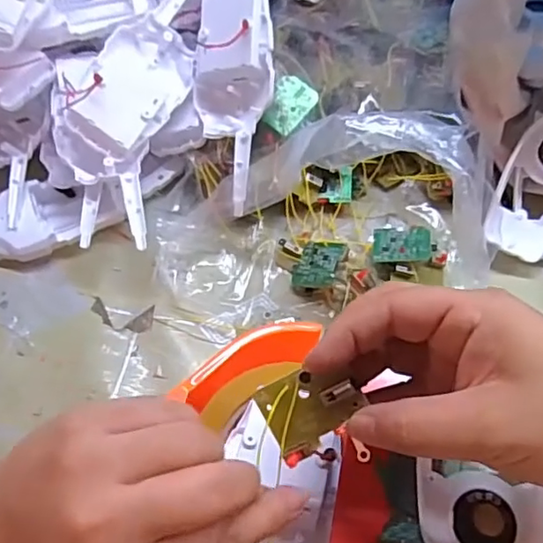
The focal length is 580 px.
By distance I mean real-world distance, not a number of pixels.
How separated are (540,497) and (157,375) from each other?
24.5cm

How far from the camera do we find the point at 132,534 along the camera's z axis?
0.182 metres

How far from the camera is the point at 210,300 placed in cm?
42.6

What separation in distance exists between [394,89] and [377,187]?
78mm

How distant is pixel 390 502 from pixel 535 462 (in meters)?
0.087

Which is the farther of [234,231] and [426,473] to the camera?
[234,231]

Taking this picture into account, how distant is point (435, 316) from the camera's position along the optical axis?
0.214 meters

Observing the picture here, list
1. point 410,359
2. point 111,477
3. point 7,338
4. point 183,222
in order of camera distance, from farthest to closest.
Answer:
point 183,222 > point 7,338 > point 410,359 > point 111,477

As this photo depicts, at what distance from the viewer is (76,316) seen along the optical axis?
416 millimetres

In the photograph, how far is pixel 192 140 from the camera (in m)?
0.456

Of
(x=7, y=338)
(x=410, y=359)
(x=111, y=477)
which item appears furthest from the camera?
(x=7, y=338)

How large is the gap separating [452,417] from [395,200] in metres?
0.308

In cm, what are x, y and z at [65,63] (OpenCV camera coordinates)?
(-14.9, -14.9, 43.6)

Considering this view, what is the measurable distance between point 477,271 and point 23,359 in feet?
1.103

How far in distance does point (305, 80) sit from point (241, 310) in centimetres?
18.3

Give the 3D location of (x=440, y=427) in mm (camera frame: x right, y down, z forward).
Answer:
(60, 56, 202)

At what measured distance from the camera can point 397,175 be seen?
1.615ft

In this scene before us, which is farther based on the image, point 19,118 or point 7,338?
point 19,118

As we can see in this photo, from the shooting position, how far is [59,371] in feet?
1.292

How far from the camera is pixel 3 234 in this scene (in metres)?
0.429

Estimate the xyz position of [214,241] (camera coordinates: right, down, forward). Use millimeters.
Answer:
(-43, -23, 451)

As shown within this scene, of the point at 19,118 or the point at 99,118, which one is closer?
the point at 99,118

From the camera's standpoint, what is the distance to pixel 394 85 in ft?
1.499
